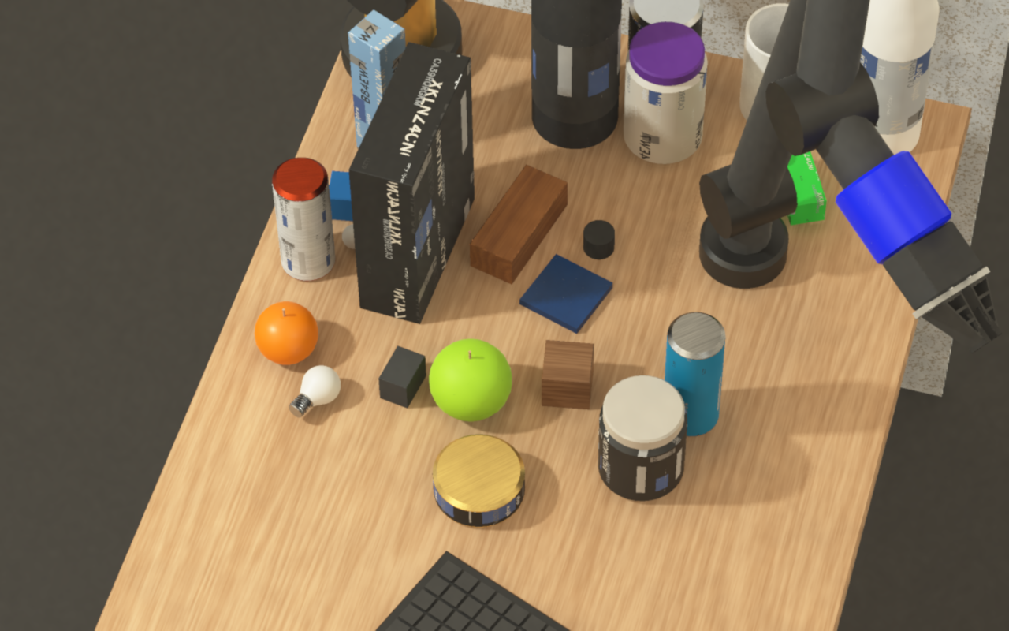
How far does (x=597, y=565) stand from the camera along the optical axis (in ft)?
9.162

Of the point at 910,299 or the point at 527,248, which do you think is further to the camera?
the point at 527,248

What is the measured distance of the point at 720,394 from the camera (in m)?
2.902

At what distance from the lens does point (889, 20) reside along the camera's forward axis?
2911 millimetres

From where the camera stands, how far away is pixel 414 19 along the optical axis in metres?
3.064

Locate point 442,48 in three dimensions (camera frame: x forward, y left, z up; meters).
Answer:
(3.113, 0.063, 0.271)

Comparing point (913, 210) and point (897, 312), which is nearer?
point (913, 210)

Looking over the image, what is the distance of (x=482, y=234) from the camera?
9.742 feet

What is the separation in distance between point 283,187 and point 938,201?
677mm

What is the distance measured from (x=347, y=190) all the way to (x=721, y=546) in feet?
1.730

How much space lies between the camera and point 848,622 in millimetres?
3770

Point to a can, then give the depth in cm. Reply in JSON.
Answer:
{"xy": [697, 367], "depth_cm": 277.8}

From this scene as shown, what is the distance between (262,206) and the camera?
4.161 meters

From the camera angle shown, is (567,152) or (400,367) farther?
(567,152)

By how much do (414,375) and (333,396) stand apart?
0.079 meters

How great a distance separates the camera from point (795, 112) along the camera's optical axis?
2.504 m

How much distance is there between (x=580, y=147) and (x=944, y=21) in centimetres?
55.2

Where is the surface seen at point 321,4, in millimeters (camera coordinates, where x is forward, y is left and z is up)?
(4375, 262, 444)
